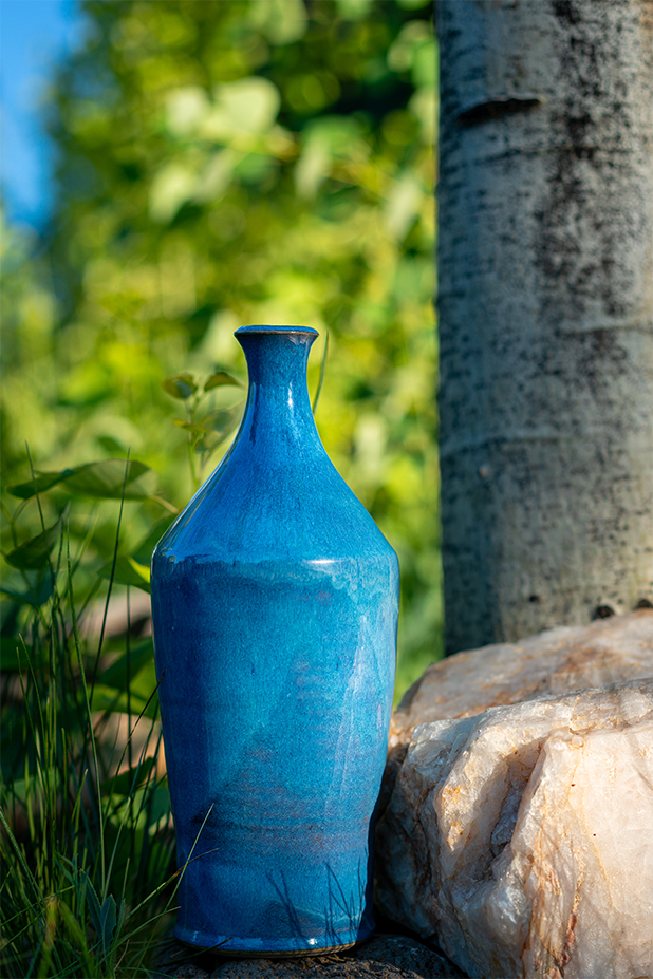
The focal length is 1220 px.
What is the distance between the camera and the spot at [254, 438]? Approximately 52.4 centimeters
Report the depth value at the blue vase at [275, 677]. Approximately 48.8 centimeters
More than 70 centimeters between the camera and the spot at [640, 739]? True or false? False
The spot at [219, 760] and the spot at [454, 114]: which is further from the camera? The spot at [454, 114]
